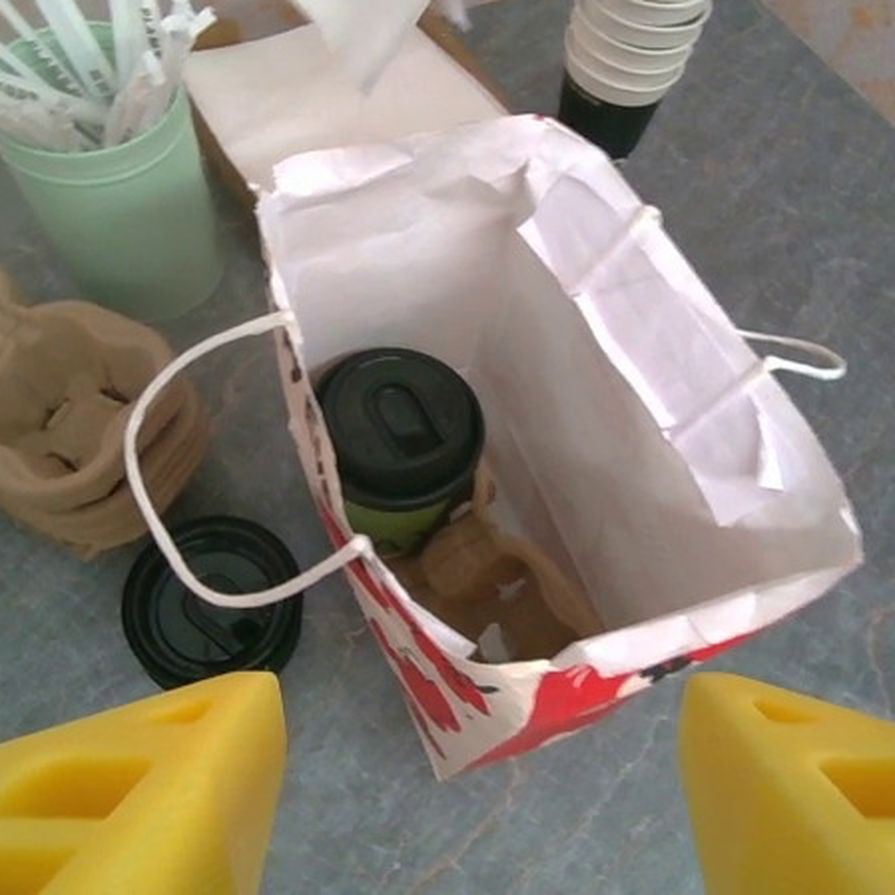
### How far does the red-and-white paper bag at (690, 407) sit from the gripper fingertips? (in millimeters) A rough figure will do.
214 mm.

### How far does the takeout coffee at (401, 417) sit from the gripper fingertips? (in millimeters) A rough figure will do.
287 mm.

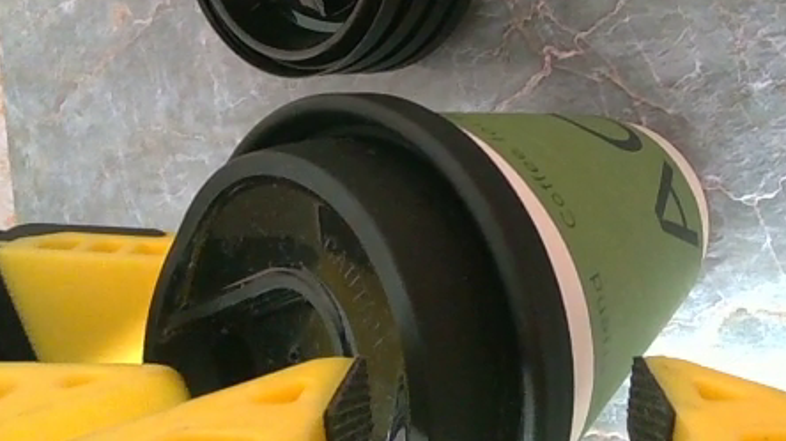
### How far does the black lid at (367, 310) sit from the gripper fingertips? (in millimeters) A rough figure will do.
30 mm.

